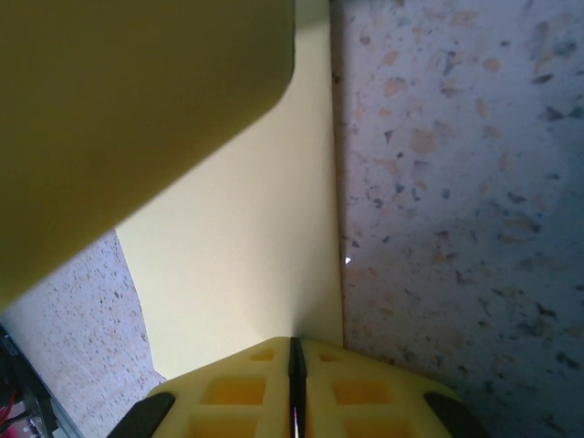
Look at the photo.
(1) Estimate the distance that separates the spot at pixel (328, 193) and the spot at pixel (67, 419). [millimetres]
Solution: Approximately 385 millimetres
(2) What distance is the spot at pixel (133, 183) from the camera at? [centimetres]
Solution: Approximately 2.9 centimetres
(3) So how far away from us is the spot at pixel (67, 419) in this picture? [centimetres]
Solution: Approximately 32.9 centimetres
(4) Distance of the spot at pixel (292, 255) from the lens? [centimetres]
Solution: Approximately 8.6 centimetres
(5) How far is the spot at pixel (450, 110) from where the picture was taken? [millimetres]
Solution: Approximately 55 millimetres
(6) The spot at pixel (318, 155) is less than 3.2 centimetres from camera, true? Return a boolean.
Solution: False
